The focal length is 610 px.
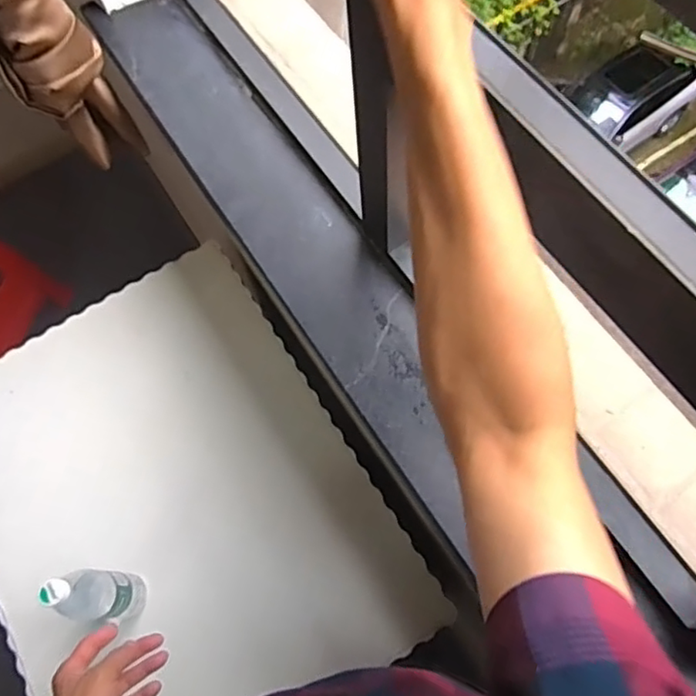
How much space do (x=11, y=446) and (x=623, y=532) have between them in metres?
0.960

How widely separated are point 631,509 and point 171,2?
3.225 feet

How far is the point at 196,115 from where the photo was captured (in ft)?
2.951

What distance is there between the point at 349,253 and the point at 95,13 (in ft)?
2.008

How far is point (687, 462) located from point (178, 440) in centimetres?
75.9

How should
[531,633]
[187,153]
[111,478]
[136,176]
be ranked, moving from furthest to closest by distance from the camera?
1. [136,176]
2. [111,478]
3. [187,153]
4. [531,633]

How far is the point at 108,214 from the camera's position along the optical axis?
199.2 centimetres

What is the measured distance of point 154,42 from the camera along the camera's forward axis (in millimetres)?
958

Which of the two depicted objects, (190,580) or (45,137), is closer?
(190,580)

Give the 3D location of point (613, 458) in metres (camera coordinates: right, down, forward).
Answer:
(0.305, 0.128, 0.691)

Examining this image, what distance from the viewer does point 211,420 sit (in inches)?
40.75

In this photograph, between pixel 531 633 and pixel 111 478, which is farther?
pixel 111 478

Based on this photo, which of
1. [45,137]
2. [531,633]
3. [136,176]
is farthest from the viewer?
[45,137]

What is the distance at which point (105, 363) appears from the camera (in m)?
1.082

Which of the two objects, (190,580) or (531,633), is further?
(190,580)

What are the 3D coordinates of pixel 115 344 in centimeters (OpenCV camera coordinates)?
(-41.1, -0.6, 108.9)

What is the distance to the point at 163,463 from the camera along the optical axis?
1.023m

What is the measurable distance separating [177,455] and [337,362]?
0.428 m

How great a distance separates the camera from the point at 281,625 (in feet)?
2.816

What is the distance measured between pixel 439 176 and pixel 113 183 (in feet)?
6.115

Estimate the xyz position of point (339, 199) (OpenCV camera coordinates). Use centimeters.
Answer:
(-1.1, -19.8, 82.1)

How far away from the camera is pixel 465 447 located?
356 mm

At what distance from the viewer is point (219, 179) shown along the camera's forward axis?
33.73 inches
